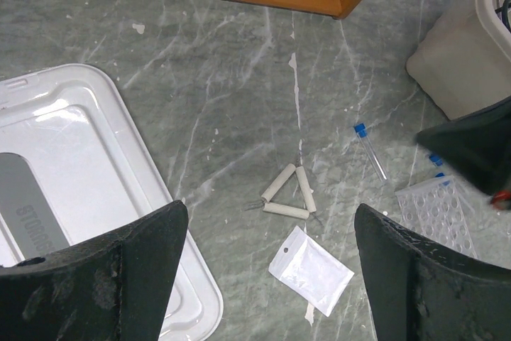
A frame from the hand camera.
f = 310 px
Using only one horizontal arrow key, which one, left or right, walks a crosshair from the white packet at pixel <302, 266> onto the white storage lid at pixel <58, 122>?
Left.
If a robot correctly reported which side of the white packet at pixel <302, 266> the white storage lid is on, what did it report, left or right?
Left.
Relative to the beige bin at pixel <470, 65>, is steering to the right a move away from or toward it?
Toward.
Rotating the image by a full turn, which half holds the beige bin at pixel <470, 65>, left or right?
Right.
